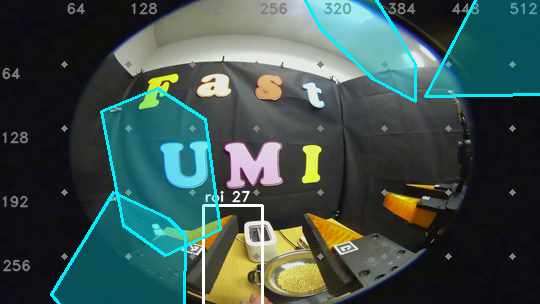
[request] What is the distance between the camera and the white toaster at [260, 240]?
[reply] Approximately 16.5 inches.
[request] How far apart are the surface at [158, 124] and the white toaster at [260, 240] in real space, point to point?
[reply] Approximately 35.1 inches.
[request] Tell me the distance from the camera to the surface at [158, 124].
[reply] Approximately 23.8 inches.
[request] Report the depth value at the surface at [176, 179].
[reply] Approximately 24.8 inches.
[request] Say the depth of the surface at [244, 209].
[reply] Approximately 29.0 inches.
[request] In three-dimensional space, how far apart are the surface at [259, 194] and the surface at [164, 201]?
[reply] Approximately 24.0 inches.
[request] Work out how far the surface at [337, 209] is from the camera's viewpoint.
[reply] Approximately 36.7 inches.
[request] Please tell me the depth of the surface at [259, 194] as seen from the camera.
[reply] Approximately 30.2 inches.
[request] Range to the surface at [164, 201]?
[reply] Approximately 23.1 inches.
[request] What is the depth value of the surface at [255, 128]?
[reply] Approximately 30.7 inches.
